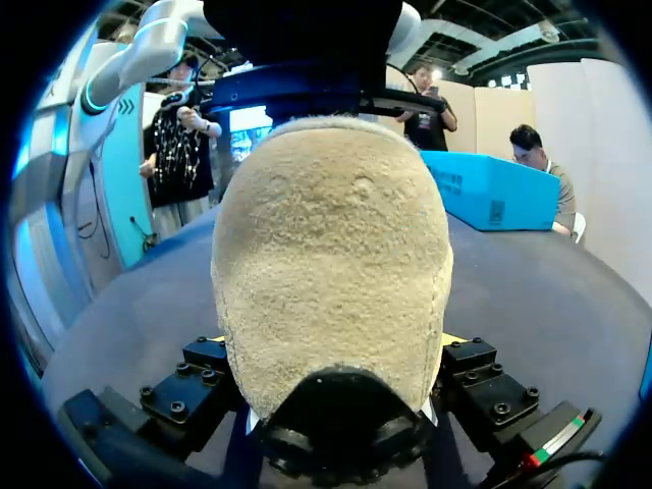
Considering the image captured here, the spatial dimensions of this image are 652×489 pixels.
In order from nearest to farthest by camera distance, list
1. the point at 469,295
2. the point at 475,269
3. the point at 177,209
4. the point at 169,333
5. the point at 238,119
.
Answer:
the point at 169,333 < the point at 469,295 < the point at 475,269 < the point at 177,209 < the point at 238,119

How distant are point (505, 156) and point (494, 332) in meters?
2.472

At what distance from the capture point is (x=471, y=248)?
279mm

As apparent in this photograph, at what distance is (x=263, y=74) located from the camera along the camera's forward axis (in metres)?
0.076

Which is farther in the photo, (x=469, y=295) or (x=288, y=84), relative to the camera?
(x=469, y=295)

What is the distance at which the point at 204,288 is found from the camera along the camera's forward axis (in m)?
0.202

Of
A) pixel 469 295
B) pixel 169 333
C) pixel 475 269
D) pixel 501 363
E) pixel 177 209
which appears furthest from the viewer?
pixel 177 209

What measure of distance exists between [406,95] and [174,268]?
1.089 feet

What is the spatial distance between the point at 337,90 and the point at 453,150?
2.489 m

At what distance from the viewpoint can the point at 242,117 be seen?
1.441 m

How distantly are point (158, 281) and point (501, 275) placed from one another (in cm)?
44.1

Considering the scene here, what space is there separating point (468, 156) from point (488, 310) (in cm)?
32.4

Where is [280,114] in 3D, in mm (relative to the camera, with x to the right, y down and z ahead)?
(-30, -69, 90)

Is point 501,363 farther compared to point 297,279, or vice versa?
point 501,363

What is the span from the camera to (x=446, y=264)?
62 mm

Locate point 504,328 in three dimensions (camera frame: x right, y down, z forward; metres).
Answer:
(0.140, 0.066, 0.134)

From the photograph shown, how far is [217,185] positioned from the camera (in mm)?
1985

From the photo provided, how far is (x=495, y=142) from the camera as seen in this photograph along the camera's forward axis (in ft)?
5.520

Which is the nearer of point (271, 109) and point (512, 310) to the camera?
point (271, 109)

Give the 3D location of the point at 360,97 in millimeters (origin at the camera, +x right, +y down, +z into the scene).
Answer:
(10, -78, 88)

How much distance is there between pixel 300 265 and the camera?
53 millimetres

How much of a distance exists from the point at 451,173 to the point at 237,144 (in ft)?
6.946

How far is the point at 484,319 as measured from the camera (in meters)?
0.149
